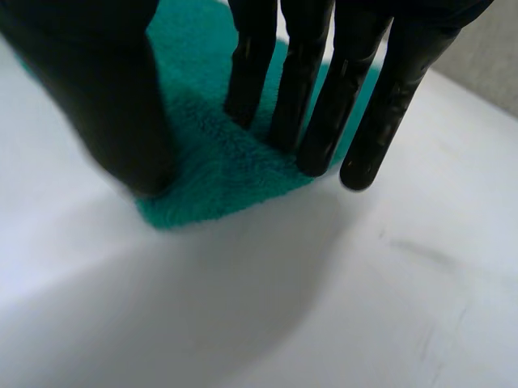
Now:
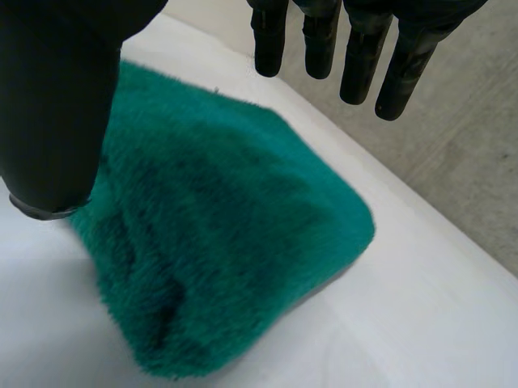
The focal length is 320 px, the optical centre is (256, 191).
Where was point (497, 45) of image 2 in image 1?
out of view
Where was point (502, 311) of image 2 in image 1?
[505, 157]
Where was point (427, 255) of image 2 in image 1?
[415, 112]
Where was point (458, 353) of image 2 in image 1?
[438, 198]
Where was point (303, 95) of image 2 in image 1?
out of view
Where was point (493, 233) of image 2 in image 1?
[504, 83]
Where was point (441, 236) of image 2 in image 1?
[438, 94]
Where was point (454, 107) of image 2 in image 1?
out of view
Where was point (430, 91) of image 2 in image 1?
out of view
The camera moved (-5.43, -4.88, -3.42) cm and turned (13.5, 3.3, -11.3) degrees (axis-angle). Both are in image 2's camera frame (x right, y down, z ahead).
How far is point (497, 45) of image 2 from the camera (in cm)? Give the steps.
In image 1: out of view, so can't triangulate
Depth: about 58.2 cm
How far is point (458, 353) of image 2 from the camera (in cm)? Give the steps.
In image 1: (438, 198)
Lens distortion: small
With the camera's turn undone = (438, 198) rotated by (-13.5, -3.3, 11.3) degrees = (410, 308)
Shift in x = 410 - 458 = -48 px
Pixels from centre = 410 - 256 = 154 px
Depth = (focal length * move right - pixels from centre * move ahead) / shift = (320 * (-5.43) - 154 * (-3.42)) / (-48) = (-1737.6 - (-526.68)) / (-48) = -1210.92 / (-48) = 25.2 cm
